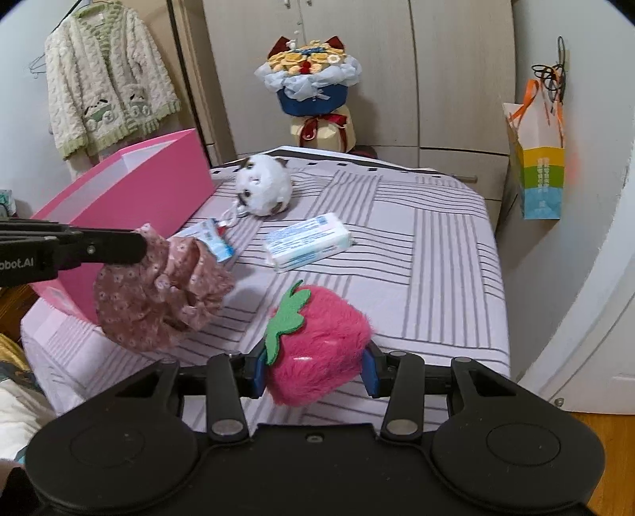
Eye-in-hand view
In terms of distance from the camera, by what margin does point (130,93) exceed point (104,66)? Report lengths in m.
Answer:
0.158
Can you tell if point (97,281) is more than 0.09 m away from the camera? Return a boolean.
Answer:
True
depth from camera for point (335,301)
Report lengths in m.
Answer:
0.135
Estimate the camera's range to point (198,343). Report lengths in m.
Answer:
0.232
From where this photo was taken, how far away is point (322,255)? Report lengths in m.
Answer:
0.292
